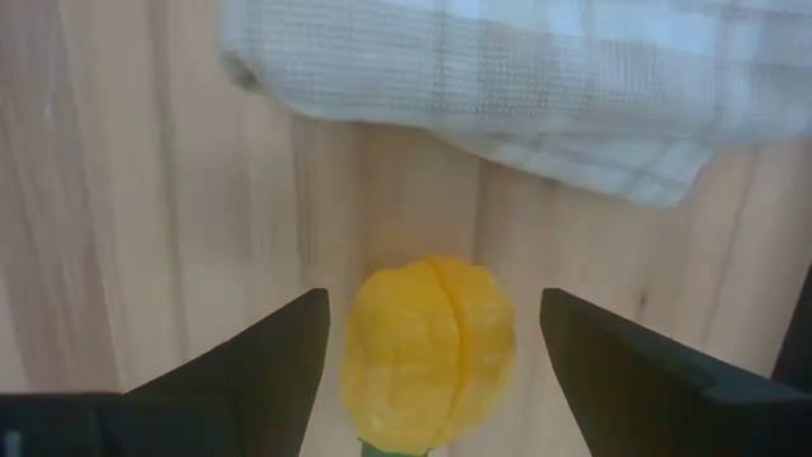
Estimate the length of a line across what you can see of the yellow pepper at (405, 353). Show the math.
True span ~ 4.3 cm
Opposite edges: (347, 349), (513, 362)
Span in pixels = sqrt((513 - 347)**2 + (362 - 349)**2) = 167 px
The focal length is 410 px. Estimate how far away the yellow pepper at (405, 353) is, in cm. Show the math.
Distance = focal length * true span / span in pixels = 410 * 4.3 / 167 = 10.6 cm
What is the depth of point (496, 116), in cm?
9.5
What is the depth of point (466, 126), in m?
0.093
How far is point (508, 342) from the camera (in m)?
0.104
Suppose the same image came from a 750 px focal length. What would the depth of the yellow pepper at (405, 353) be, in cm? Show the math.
Distance = focal length * true span / span in pixels = 750 * 4.3 / 167 = 19.3 cm
